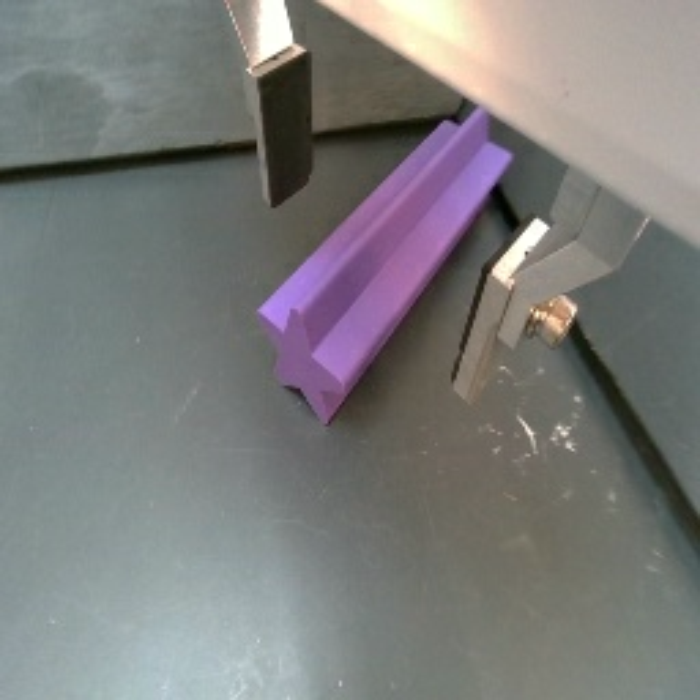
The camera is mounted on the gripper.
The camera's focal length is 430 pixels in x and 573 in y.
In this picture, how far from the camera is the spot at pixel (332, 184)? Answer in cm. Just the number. 25.5
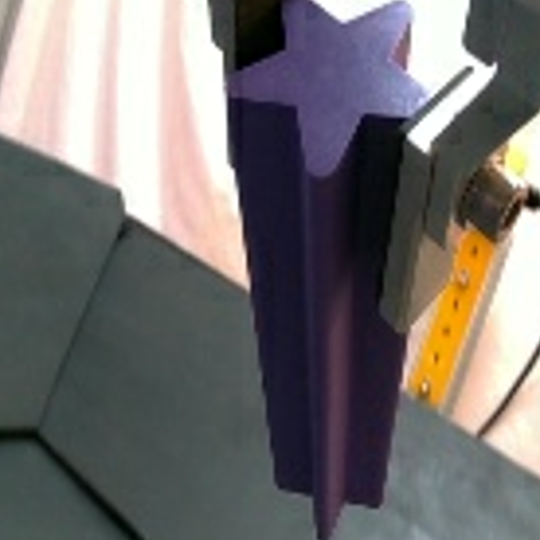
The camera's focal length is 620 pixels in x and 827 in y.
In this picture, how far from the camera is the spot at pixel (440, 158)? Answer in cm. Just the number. 10.5
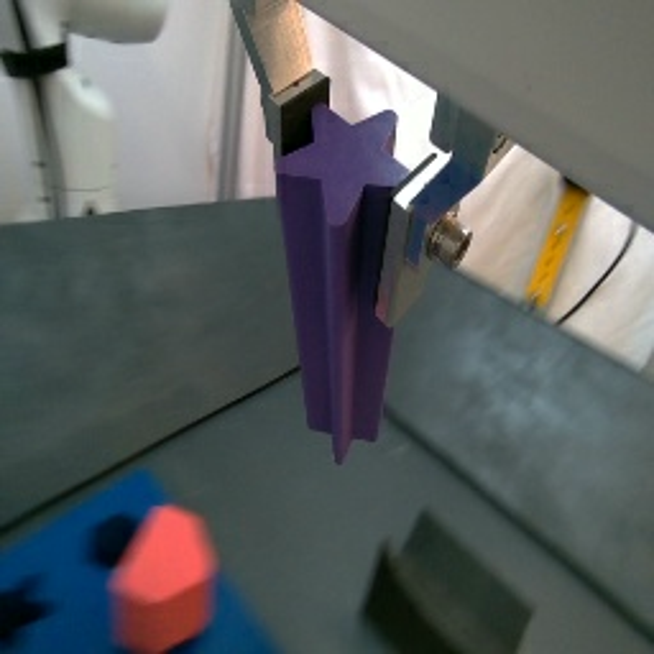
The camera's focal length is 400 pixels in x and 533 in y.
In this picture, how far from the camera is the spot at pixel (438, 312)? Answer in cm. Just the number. 61.1
